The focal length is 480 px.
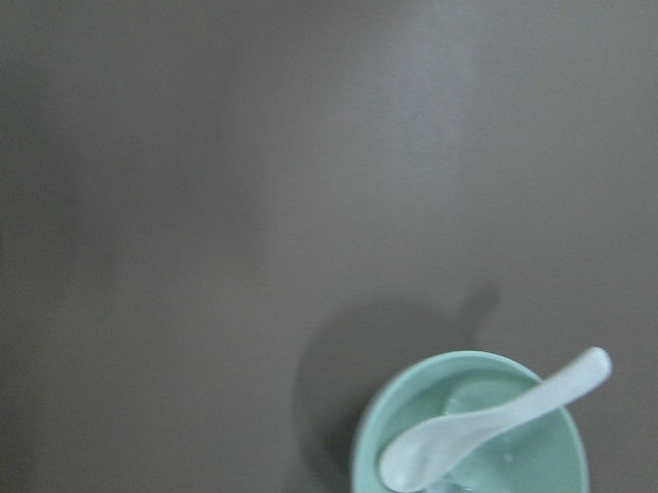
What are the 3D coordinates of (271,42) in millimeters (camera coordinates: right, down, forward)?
(-39, -139, 321)

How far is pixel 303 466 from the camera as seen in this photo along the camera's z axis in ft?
0.947

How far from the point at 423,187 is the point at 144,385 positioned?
218 mm

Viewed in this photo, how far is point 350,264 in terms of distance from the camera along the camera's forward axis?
0.313m

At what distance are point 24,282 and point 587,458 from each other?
0.380 m

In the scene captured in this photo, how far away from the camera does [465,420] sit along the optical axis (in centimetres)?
25.9

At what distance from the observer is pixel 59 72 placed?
28.8 centimetres

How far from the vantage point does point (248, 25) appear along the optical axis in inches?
12.55

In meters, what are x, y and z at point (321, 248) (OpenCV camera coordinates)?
(-0.005, -0.001, 0.310)

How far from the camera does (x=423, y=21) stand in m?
0.350

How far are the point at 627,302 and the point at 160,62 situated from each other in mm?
371

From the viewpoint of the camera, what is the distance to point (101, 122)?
0.290 meters

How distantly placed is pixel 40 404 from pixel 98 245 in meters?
0.092

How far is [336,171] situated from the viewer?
32.0 cm

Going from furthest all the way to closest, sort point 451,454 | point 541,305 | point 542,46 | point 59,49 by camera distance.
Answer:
point 542,46, point 541,305, point 59,49, point 451,454

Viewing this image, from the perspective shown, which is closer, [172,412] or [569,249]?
[172,412]

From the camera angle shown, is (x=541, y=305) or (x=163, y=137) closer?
(x=163, y=137)

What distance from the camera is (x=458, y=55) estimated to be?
1.159ft

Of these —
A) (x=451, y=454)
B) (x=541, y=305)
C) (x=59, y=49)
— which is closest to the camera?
(x=451, y=454)

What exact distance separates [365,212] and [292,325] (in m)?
0.089

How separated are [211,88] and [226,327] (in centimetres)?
15.2

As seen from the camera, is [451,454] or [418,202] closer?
[451,454]

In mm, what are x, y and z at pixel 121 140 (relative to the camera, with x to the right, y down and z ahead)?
(-126, -66, 291)
